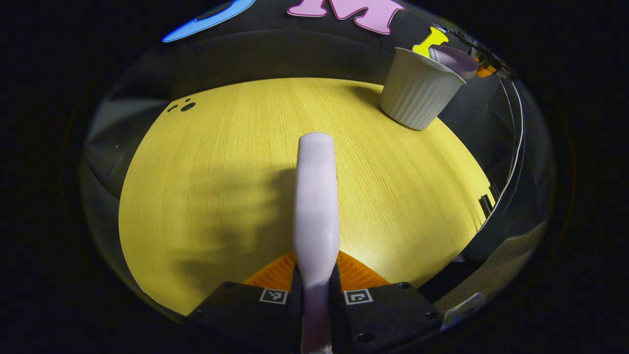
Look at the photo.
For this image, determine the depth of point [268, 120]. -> 0.285 meters
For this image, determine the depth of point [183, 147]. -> 0.225 meters
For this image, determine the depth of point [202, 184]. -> 0.196 meters
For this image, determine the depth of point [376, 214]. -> 0.208 meters
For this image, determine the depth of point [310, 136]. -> 0.139 meters
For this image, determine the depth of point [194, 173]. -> 0.203 meters
